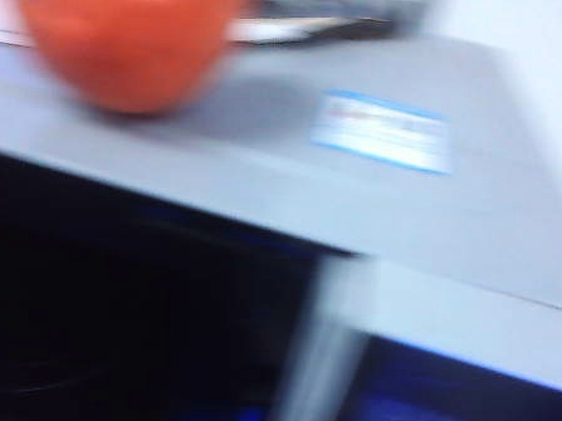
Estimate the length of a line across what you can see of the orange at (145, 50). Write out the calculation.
True size ≈ 5.6 cm
Endpoints: (35, 50), (225, 50)
Size in the image = 225 − 35 = 190 px
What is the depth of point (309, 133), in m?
0.21
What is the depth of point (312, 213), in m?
0.17
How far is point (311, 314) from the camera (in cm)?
17.6
